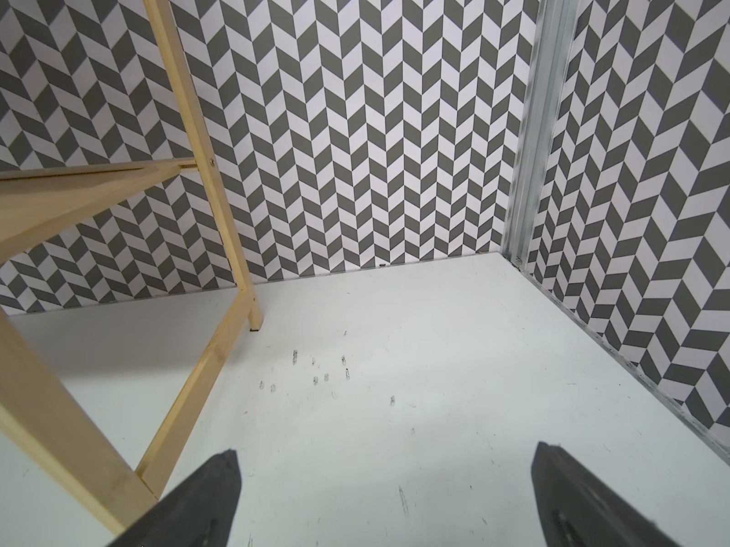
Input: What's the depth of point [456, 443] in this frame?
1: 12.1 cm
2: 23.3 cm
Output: 2
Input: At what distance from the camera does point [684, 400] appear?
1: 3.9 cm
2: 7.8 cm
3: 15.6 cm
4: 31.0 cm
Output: 4
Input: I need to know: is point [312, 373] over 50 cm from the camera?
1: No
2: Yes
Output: 1
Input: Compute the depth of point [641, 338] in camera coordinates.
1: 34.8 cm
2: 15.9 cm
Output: 1
